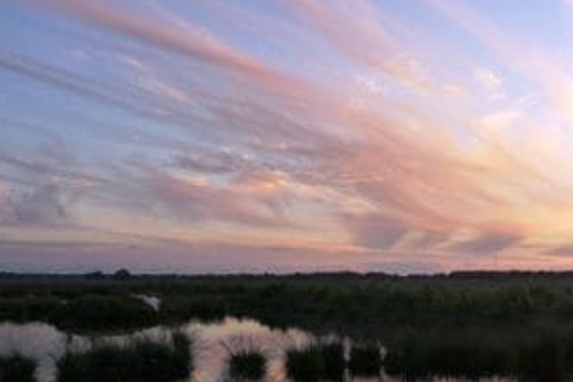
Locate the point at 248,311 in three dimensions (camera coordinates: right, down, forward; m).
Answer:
(-2.45, 8.02, 50.89)

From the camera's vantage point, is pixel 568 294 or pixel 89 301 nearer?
pixel 568 294

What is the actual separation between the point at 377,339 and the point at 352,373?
6.54 m

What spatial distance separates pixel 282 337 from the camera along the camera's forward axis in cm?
3114

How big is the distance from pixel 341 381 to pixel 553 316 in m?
13.5

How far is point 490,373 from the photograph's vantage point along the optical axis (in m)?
21.9

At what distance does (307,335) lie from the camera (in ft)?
103

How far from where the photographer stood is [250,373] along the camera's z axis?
21065 millimetres

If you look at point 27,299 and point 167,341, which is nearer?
point 167,341

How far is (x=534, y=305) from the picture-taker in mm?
34830

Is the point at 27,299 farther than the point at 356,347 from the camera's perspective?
Yes

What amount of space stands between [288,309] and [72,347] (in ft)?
92.0

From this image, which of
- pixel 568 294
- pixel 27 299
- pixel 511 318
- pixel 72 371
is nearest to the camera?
pixel 72 371

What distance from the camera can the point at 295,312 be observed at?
48.4 meters

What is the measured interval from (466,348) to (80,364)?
1157cm

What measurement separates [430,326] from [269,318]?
15.2m

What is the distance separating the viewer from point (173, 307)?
49107 millimetres

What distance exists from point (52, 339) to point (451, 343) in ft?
51.3

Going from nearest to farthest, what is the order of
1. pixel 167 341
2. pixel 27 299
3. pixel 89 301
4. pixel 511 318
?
pixel 167 341
pixel 511 318
pixel 89 301
pixel 27 299

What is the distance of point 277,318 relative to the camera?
44598 millimetres

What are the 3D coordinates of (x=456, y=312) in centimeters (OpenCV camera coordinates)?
(819, 589, 3600)

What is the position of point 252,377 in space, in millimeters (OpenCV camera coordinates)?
(-902, 5083, 20793)

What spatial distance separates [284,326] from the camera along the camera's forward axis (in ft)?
128
